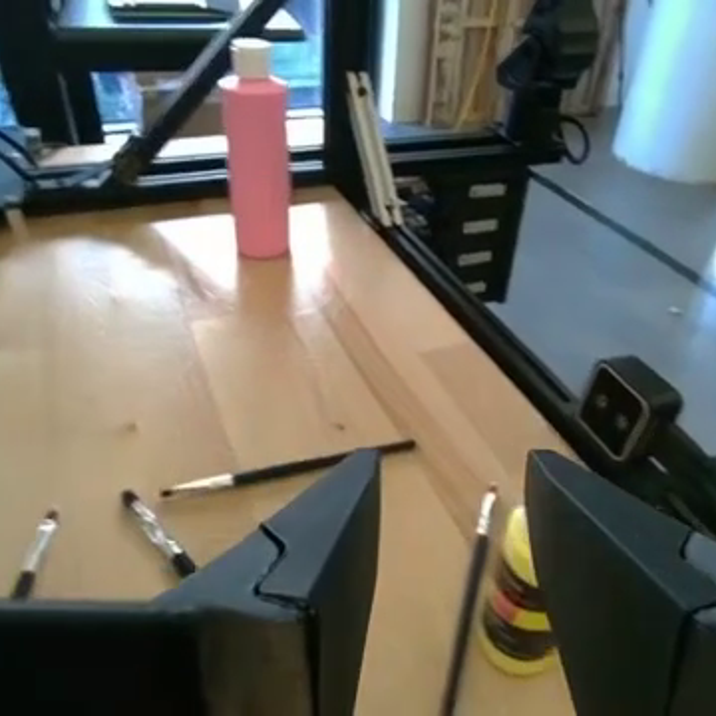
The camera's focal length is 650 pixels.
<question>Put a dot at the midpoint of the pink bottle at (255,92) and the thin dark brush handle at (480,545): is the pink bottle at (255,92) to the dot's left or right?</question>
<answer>left</answer>
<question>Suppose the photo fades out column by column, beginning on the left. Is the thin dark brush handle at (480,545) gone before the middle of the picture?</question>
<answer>no</answer>
